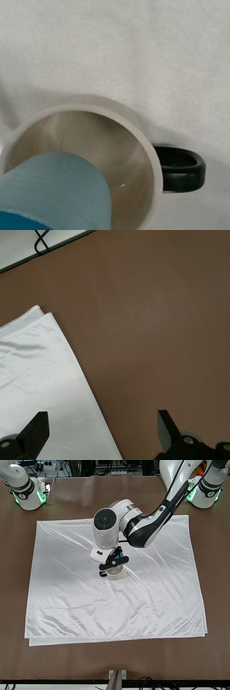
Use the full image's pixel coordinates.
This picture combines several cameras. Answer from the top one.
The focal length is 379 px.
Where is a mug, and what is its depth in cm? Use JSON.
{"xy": [134, 160], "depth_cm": 29.0}
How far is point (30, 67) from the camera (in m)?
0.28
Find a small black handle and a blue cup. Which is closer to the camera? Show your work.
Small black handle: pixel (181, 169), depth ≈ 25.7 cm
Blue cup: pixel (23, 228), depth ≈ 20.5 cm
Comparison: 20.5 < 25.7
Closer: blue cup
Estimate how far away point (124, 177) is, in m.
0.29
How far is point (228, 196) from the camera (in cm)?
30.5
